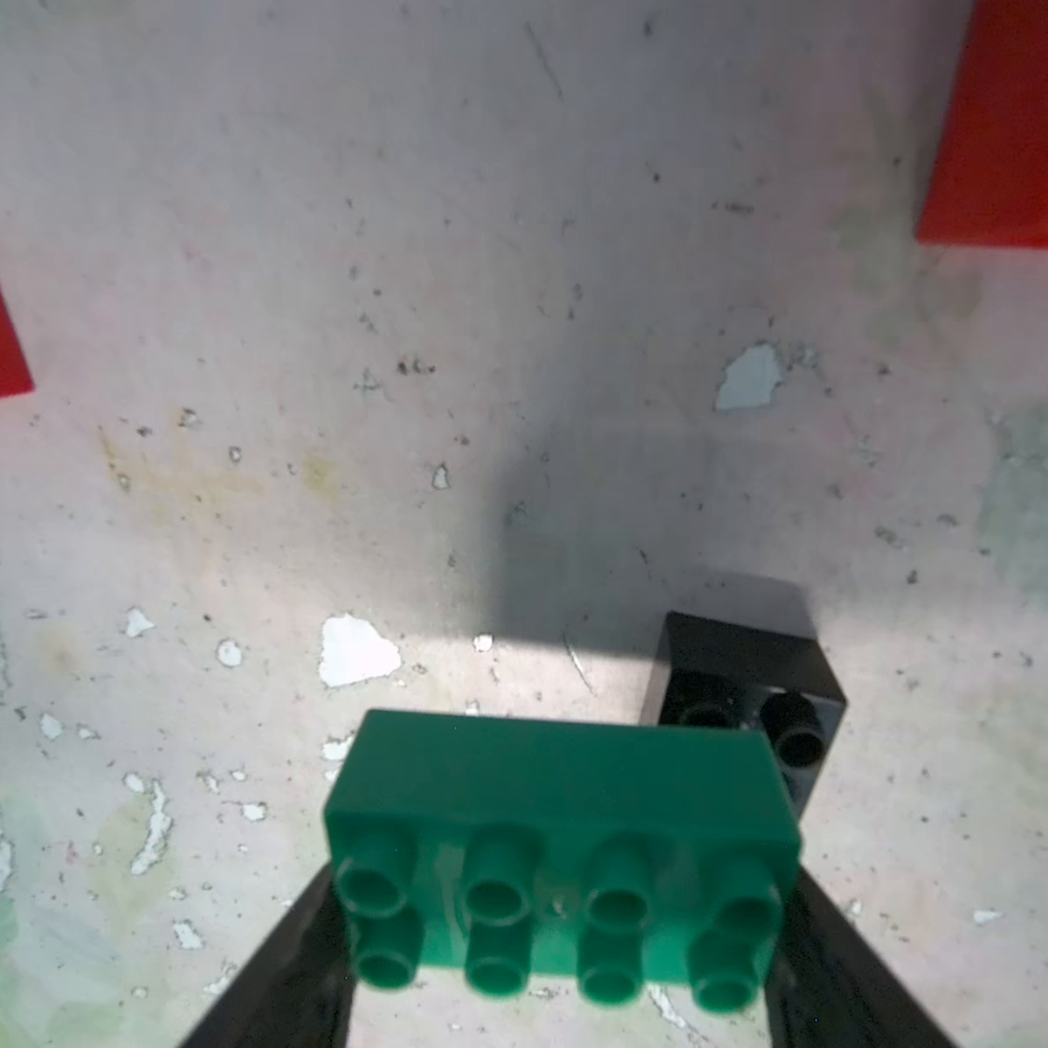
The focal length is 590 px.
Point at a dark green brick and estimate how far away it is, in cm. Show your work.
Position in the image: (591, 853)
Opposite edges: (330, 843), (796, 876)
Apparent span = sqrt((796 - 330)^2 + (876 - 843)^2) = 467 px
Physical span: about 6.2 cm
Distance = focal length * physical span / apparent span = 590 * 6.2 / 467 = 7.8 cm
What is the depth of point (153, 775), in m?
0.16
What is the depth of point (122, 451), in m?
0.13
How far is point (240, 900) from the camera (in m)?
0.18
